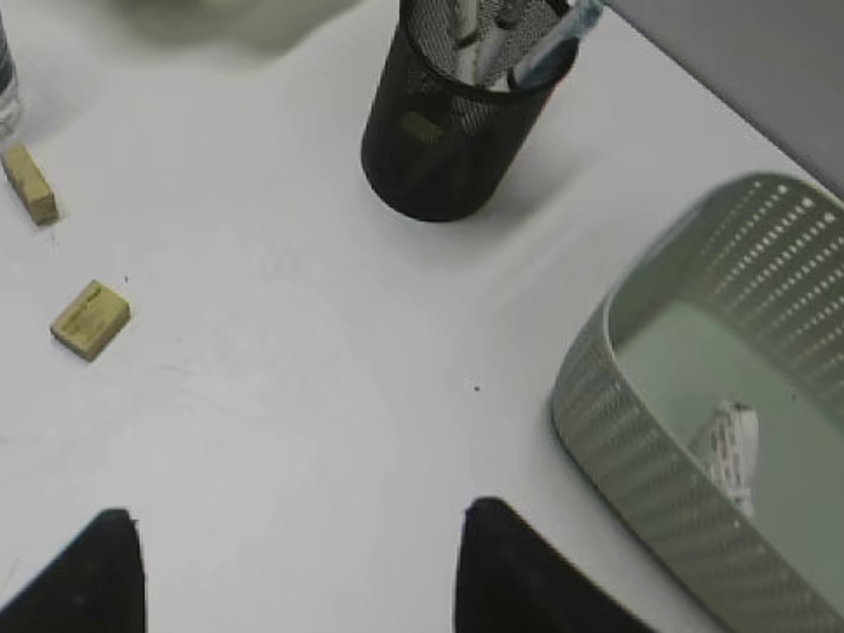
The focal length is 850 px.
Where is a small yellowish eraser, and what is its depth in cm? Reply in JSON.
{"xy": [95, 318], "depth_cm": 39.0}
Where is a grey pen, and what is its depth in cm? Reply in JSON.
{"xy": [541, 65], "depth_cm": 37.6}
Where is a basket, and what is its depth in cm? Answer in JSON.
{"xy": [747, 304], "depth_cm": 43.1}
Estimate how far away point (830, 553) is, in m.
0.408
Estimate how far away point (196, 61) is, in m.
0.462
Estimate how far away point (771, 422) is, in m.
0.429
